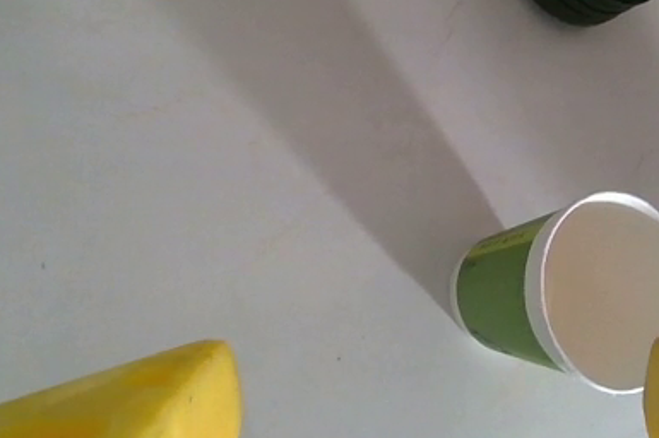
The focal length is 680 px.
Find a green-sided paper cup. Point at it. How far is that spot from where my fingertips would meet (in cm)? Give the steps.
Where the fingertips would meet: pixel (441, 374), depth ≈ 9.4 cm
Green-sided paper cup: pixel (569, 291), depth ≈ 30.8 cm
Forward = object depth - fingertip depth = 30.8 - 9.4 = 21.4 cm
Right of the fingertips ≈ 6.2 cm
Down from the fingertips ≈ 4.2 cm
Total distance = √(forward² + right² + down²) = √(21.4² + 6.2² + 4.2²) = 22.7 cm
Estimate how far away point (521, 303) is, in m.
0.299
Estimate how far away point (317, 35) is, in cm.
38.3
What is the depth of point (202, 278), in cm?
32.7
